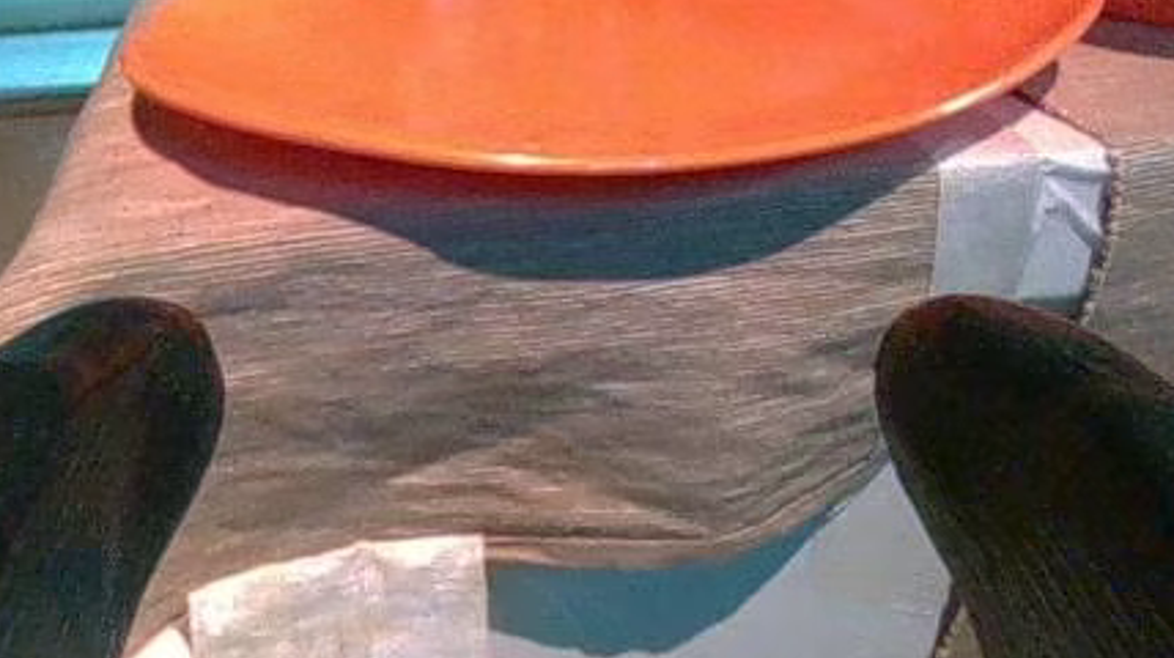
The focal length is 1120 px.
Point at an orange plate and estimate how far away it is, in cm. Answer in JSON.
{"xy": [604, 37], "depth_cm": 29.8}
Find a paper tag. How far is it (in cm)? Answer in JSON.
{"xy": [341, 656], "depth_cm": 26.3}
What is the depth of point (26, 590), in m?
0.066
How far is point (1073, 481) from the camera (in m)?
0.075
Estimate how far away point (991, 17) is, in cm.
26.8
